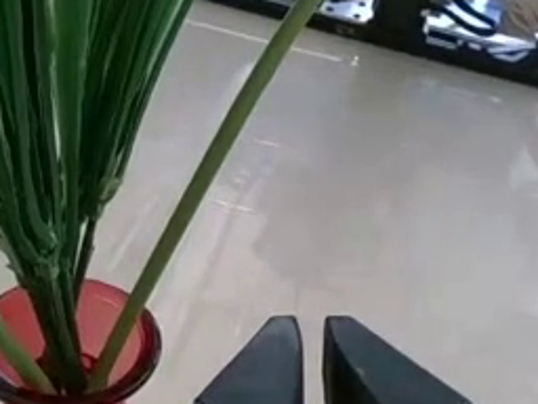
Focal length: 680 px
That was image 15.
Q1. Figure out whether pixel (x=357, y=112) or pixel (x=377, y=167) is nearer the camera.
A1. pixel (x=377, y=167)

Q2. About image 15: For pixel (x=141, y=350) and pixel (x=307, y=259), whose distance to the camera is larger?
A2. pixel (x=307, y=259)

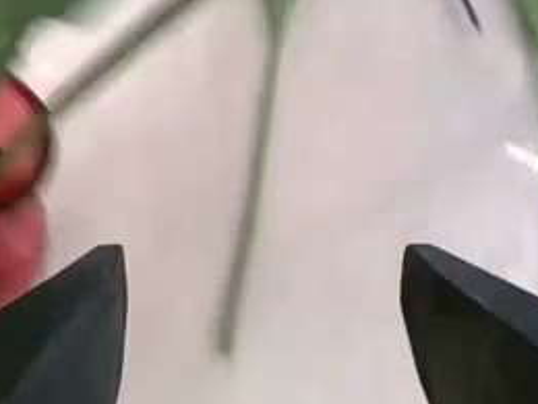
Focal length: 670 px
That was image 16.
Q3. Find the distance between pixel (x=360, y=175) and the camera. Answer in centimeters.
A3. 36.5 centimeters

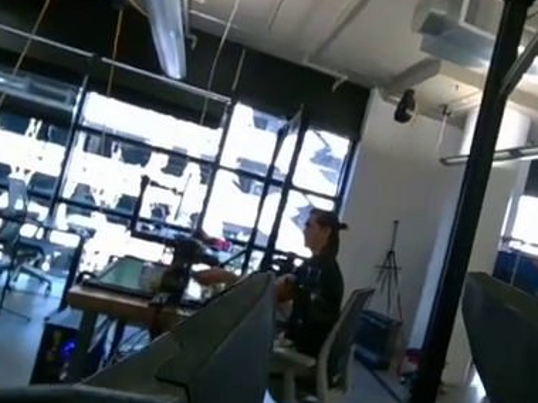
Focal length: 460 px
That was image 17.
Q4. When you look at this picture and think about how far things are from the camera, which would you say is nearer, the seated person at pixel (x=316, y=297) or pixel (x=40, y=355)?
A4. the seated person at pixel (x=316, y=297)

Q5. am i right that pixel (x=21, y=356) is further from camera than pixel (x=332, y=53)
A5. no

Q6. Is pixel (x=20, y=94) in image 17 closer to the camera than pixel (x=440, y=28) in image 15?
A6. no

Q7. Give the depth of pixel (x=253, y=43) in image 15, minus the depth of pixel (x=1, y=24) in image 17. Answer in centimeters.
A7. -394.1 centimeters

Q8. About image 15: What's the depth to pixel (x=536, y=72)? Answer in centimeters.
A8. 74.2 centimeters

